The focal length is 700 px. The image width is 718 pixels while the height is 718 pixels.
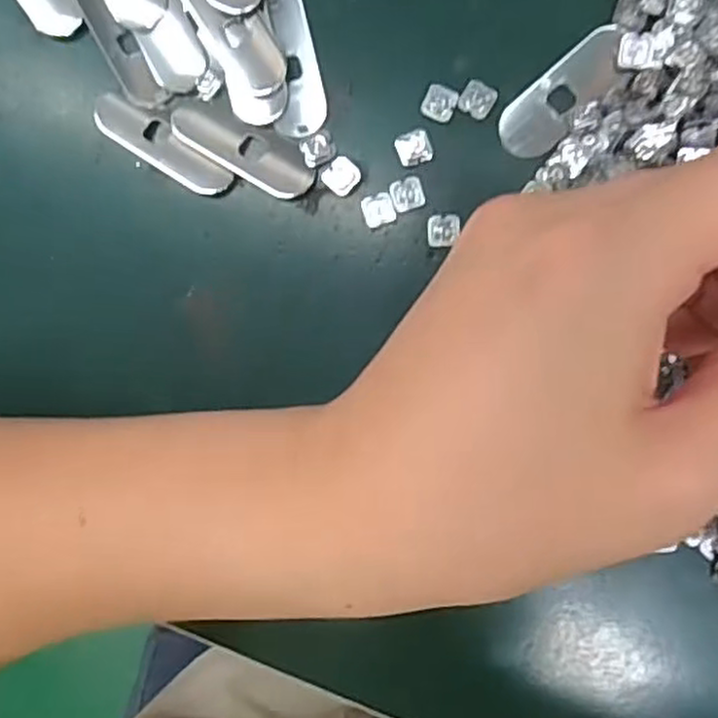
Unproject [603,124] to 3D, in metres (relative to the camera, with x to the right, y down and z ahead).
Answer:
(0.076, -0.073, 0.215)

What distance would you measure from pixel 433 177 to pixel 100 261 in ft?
0.378

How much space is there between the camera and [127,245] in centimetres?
23.5

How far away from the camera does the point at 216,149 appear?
0.226m

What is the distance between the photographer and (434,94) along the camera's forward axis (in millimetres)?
220

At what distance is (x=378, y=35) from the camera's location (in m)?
0.221

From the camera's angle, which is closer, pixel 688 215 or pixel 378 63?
pixel 688 215

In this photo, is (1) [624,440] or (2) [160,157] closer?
(1) [624,440]

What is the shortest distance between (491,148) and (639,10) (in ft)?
0.200

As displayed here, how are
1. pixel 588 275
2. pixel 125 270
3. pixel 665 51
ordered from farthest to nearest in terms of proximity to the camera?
pixel 125 270
pixel 665 51
pixel 588 275

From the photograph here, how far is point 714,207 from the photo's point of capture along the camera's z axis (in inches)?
4.67

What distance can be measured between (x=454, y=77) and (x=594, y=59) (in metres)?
0.043

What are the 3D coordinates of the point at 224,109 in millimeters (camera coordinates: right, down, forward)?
(-44, -82, 226)

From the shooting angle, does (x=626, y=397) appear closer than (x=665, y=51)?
Yes

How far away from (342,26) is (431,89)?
0.117ft

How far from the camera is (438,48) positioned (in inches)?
8.65

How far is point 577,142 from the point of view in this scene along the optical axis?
0.217m

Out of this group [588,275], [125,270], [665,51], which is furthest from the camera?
[125,270]

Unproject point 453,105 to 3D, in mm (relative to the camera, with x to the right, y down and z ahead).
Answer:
(30, -81, 220)

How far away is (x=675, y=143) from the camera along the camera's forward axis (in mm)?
212

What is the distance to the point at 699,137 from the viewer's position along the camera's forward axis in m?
0.210

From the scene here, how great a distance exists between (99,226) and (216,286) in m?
0.045

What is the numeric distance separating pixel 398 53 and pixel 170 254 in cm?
10.0
